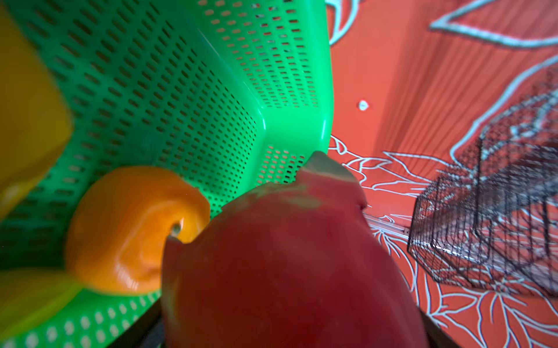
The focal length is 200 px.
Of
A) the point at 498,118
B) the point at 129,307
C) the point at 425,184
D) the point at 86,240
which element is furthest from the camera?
the point at 425,184

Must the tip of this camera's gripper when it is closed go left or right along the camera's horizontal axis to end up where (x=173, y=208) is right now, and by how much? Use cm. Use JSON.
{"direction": "left", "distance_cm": 6.6}

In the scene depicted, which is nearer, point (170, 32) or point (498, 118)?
point (170, 32)

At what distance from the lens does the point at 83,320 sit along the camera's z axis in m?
0.11

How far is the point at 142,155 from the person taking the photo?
0.457 ft

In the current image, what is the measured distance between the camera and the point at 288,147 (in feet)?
0.95

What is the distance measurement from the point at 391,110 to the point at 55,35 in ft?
1.13

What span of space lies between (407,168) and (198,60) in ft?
1.39

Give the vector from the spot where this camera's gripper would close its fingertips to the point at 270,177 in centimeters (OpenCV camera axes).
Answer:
(-1.9, -3.7, 19.2)

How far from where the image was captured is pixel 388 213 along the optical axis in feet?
2.25

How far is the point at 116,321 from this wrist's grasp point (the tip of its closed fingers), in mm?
117

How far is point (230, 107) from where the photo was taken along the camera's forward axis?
214 mm

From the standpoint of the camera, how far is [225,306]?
0.171 feet

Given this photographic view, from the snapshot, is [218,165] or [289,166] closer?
[218,165]

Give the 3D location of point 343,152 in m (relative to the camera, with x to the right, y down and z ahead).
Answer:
(0.138, -0.033, 0.450)

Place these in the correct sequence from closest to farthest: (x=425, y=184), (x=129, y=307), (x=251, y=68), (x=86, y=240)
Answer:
1. (x=86, y=240)
2. (x=129, y=307)
3. (x=251, y=68)
4. (x=425, y=184)

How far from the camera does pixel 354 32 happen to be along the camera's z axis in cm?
22.5

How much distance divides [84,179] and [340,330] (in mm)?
147

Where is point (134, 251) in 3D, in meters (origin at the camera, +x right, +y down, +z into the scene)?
(-0.079, 0.041, 0.103)

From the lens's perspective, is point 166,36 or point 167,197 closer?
point 167,197

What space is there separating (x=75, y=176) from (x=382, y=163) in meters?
0.47

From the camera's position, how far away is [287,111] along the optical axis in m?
0.26

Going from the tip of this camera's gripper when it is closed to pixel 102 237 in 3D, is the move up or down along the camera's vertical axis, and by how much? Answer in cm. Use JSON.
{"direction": "up", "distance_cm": 1.8}

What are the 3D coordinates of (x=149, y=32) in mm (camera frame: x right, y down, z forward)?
(-87, -82, 127)

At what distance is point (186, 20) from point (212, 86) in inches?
1.97

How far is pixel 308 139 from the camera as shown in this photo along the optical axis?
0.28 m

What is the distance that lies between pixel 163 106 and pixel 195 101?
30 millimetres
